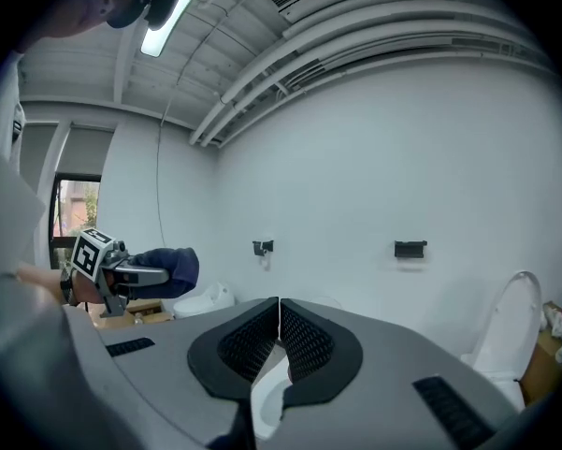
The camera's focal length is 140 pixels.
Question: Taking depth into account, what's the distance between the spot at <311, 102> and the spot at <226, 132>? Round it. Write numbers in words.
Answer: One hundred fifty centimetres

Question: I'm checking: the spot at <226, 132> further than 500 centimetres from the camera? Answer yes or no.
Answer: No

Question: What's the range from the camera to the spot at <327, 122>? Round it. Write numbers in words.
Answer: Ninety-eight centimetres

